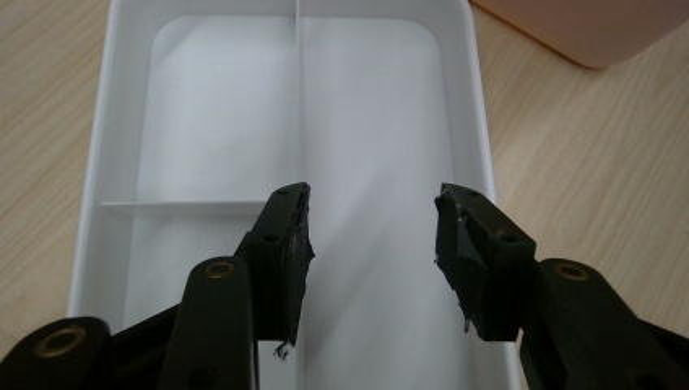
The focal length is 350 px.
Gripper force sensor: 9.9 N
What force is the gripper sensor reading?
9.9 N

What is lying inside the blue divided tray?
The divided tray is white, not blue, and nothing can be seen lying in it.

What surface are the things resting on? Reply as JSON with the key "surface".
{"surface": "light wood-grain surface"}

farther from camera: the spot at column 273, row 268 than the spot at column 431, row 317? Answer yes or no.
No.

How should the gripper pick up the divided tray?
Pinch one of its outer walls firmly and lift slowly, keeping it level and avoiding the thin dividers.

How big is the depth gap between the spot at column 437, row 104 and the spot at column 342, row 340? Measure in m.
0.029

